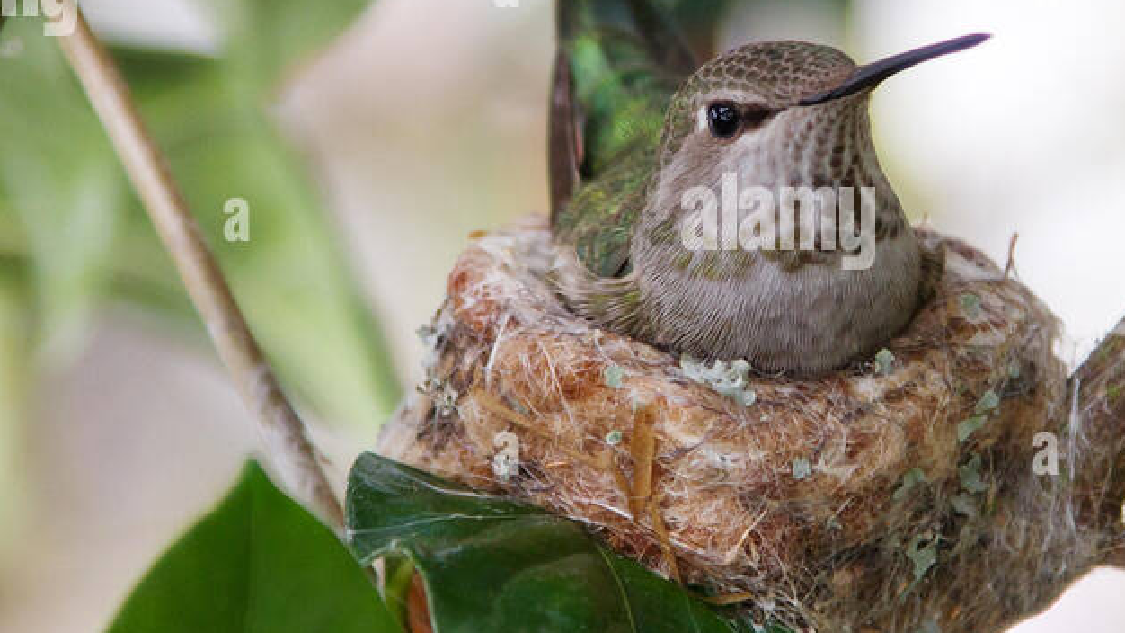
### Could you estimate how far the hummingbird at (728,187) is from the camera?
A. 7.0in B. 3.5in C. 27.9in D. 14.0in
A

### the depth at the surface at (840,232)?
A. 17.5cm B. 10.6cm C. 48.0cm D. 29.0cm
A

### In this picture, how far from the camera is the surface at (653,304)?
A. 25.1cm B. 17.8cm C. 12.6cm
B

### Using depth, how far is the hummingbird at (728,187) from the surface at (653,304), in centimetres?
1.0cm.

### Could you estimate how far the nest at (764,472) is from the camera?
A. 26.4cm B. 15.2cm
B

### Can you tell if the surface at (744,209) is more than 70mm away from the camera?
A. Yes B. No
A

